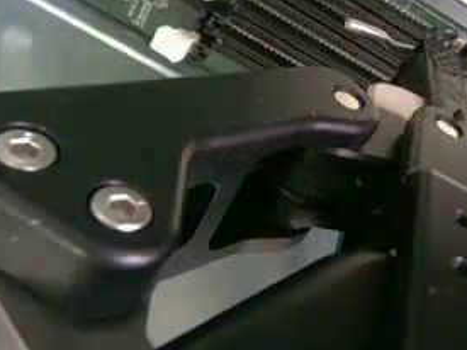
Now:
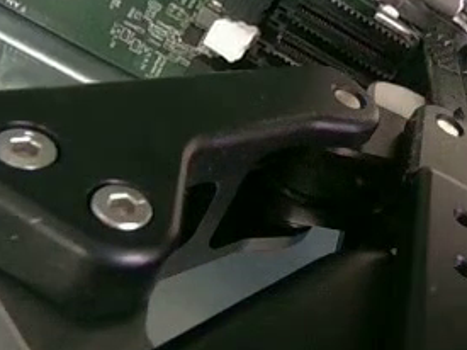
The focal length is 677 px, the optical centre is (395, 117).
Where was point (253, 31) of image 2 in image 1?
out of view
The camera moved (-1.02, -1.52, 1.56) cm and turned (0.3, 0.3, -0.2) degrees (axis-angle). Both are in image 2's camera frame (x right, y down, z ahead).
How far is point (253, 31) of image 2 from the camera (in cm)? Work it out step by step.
In image 1: out of view, so can't triangulate
Estimated depth ≈ 14.3 cm
